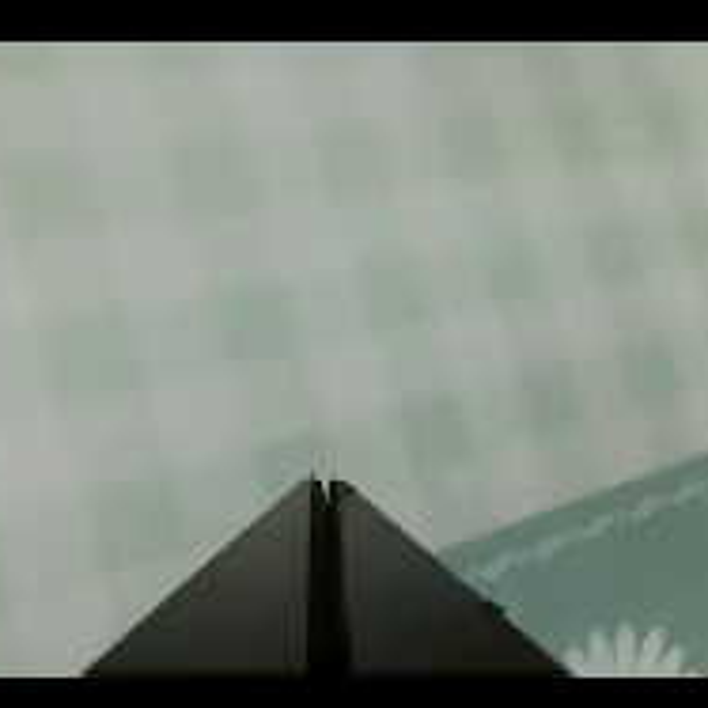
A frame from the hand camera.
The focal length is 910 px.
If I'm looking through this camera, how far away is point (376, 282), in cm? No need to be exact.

45 cm.

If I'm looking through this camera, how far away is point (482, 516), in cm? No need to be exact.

45 cm.

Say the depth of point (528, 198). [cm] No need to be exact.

50 cm.

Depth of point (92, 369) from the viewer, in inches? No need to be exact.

15 in.

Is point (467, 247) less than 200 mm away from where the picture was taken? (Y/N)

N.

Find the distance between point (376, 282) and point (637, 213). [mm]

181 mm.

